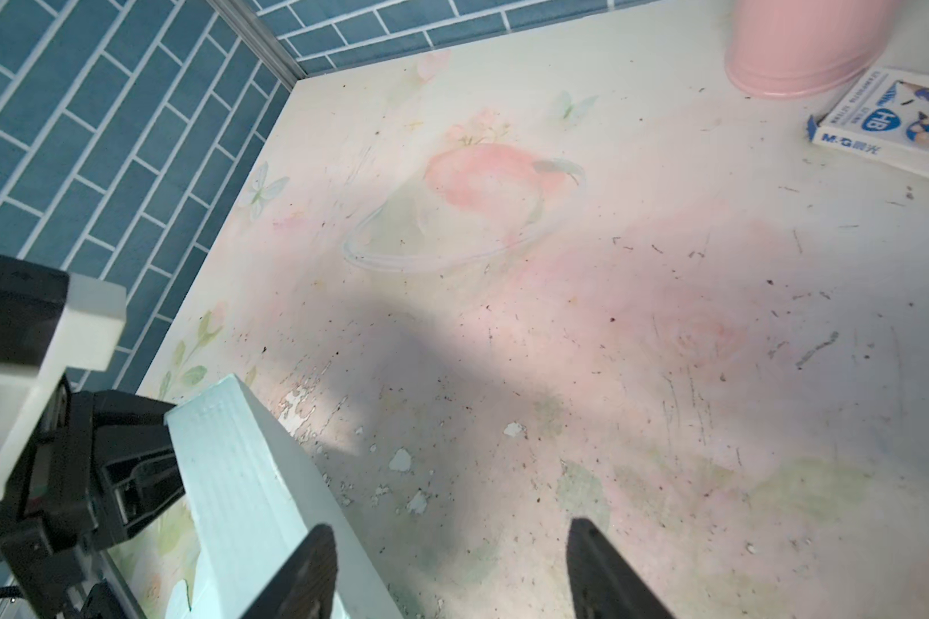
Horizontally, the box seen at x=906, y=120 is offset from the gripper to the right.
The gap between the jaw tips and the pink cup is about 14 in.
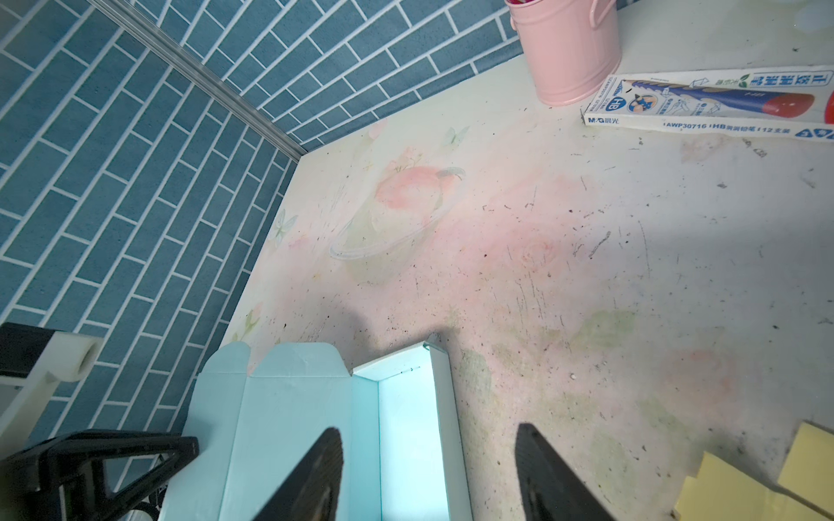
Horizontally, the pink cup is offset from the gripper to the right.
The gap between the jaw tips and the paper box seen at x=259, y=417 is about 10 in.
